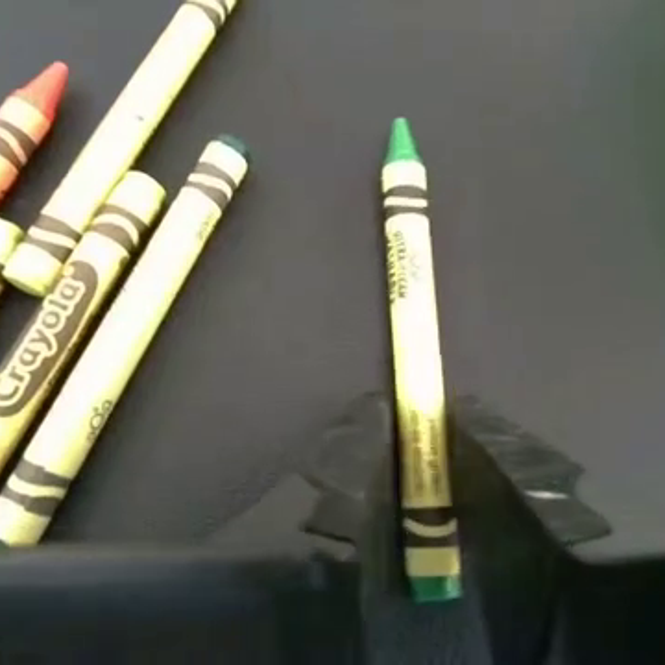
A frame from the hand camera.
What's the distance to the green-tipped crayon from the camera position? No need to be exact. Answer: 12cm
